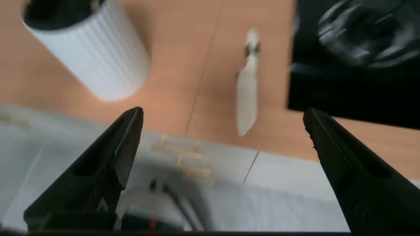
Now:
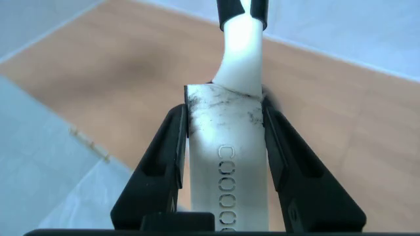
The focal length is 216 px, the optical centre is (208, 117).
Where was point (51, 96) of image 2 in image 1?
out of view
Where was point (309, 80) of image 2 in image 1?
out of view
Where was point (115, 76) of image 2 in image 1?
out of view
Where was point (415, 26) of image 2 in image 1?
out of view
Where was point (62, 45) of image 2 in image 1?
out of view
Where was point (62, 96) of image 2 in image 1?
out of view
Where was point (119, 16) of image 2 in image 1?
out of view
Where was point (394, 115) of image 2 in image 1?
out of view
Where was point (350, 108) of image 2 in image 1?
out of view
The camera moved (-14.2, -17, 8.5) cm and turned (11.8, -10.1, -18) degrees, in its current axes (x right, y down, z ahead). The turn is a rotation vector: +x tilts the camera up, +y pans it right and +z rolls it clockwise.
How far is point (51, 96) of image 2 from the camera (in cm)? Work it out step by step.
Match in image 1: out of view, so can't triangulate
Depth ≈ 69.5 cm
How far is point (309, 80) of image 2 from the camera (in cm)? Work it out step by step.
Match in image 1: out of view, so can't triangulate
Depth ≈ 61.5 cm
